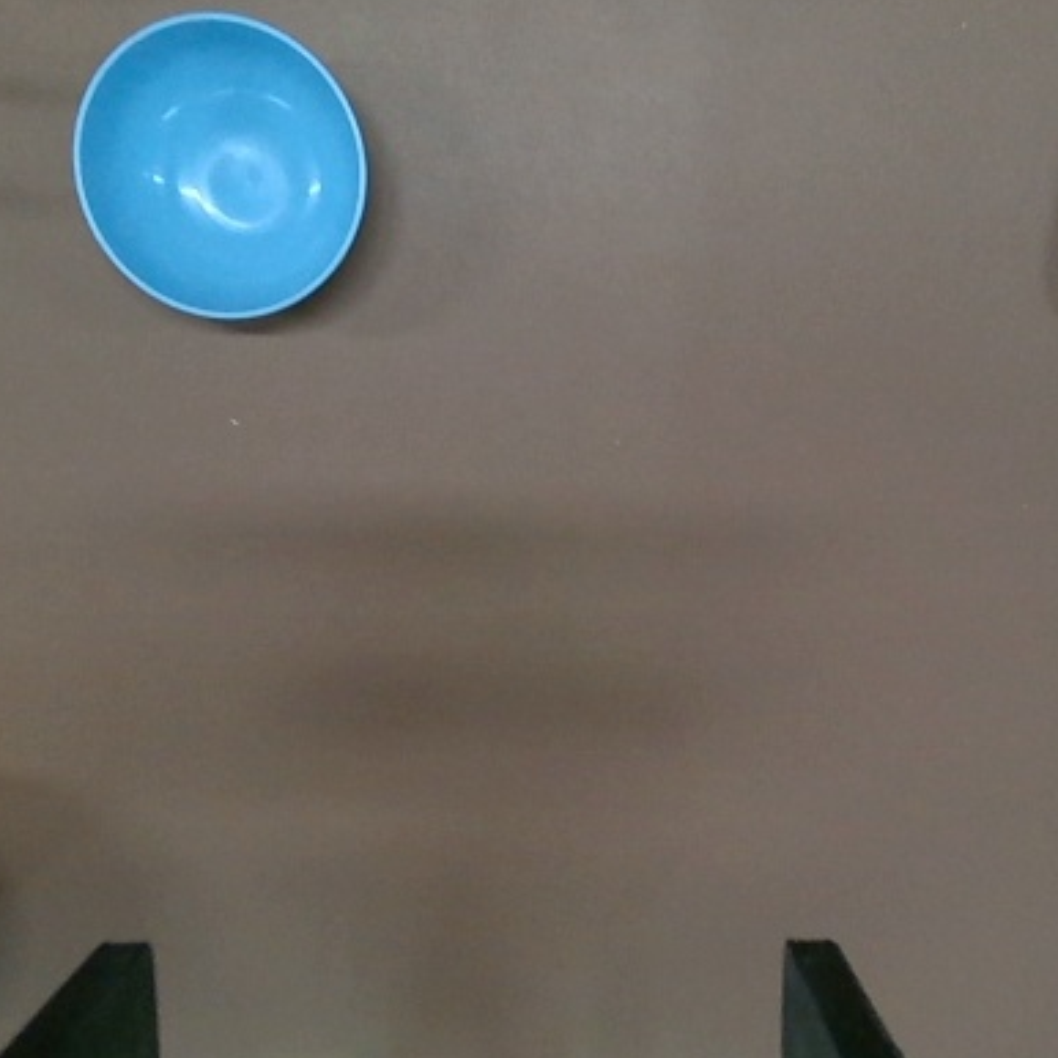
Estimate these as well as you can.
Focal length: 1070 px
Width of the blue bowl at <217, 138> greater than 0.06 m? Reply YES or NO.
YES.
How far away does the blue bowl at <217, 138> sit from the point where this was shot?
Somewhere near 0.521 m.
